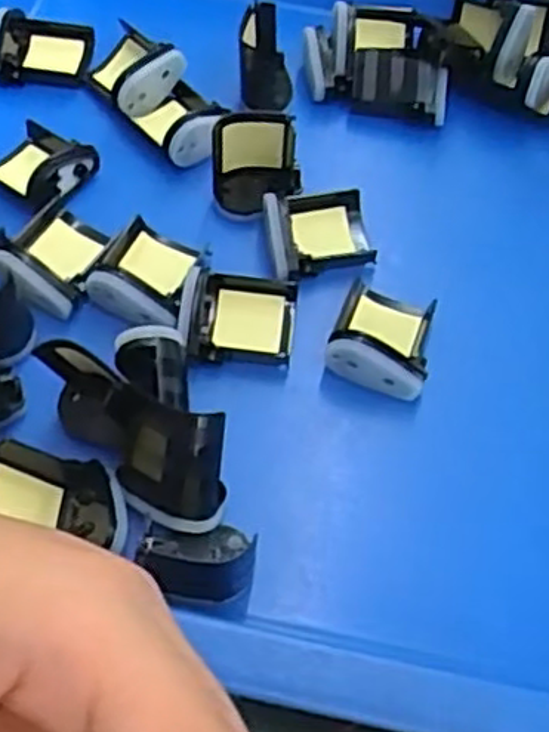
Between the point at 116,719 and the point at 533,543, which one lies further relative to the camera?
the point at 533,543

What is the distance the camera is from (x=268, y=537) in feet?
0.960

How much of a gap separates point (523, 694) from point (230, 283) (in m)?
0.169

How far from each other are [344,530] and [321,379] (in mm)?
56

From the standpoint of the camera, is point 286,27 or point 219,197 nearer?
point 219,197

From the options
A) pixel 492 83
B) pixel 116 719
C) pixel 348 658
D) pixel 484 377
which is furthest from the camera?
pixel 492 83

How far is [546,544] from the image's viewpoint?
0.301 metres

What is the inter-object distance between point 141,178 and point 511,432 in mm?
180

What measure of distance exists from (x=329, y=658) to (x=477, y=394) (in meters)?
0.125

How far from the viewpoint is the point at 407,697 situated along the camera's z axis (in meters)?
0.239

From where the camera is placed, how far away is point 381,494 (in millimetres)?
305

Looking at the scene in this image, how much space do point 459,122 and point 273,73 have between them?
8.7cm

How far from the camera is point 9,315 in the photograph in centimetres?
30.8

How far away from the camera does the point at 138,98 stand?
370 millimetres

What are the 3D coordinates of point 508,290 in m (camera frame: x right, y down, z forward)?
(0.095, -0.031, 0.353)

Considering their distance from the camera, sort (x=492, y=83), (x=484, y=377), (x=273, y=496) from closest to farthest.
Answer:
1. (x=273, y=496)
2. (x=484, y=377)
3. (x=492, y=83)

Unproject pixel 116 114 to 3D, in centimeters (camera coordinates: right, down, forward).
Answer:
(-6.9, -11.0, 37.8)

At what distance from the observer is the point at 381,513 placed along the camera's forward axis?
30.2 centimetres

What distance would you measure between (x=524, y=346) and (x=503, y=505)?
6.7 cm

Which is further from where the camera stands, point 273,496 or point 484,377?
point 484,377

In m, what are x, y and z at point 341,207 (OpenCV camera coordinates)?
(0.027, -0.065, 0.354)

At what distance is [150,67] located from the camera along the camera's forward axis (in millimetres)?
363

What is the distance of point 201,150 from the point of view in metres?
0.363
